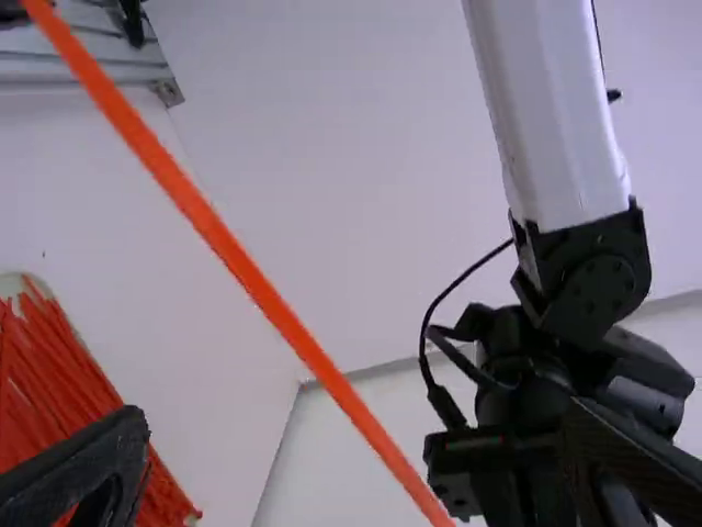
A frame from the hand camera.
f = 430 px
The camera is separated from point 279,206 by 0.80 m.
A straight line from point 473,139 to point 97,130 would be 0.57 m long.
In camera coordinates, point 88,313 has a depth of 0.48 m.
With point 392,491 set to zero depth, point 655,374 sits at -0.40 m.
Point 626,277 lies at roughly 0.23 m from the camera.
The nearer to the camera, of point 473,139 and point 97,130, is point 97,130.
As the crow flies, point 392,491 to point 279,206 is 0.52 m.
